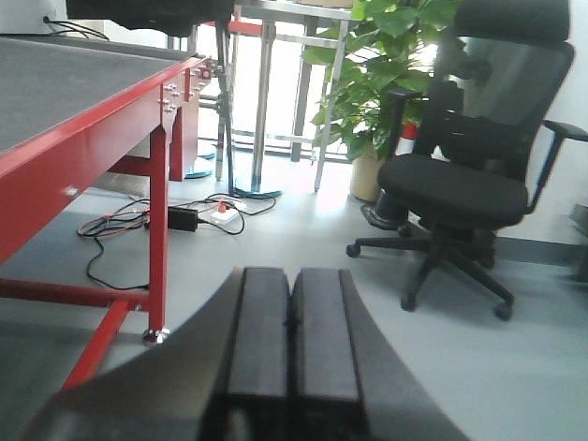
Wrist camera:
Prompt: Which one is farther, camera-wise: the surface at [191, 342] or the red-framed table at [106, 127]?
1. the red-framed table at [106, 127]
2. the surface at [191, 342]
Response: 1

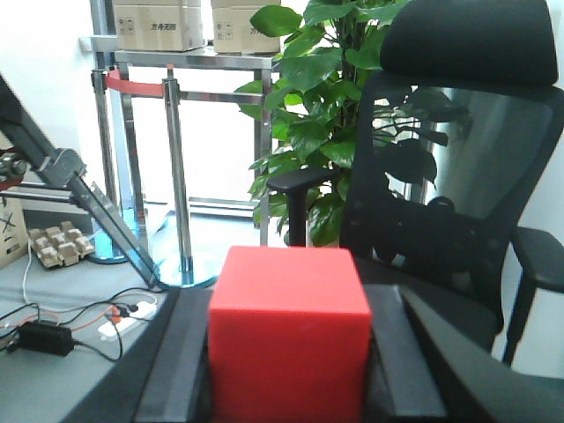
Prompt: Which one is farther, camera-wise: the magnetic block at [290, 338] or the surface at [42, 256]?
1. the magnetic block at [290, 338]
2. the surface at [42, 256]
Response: 2

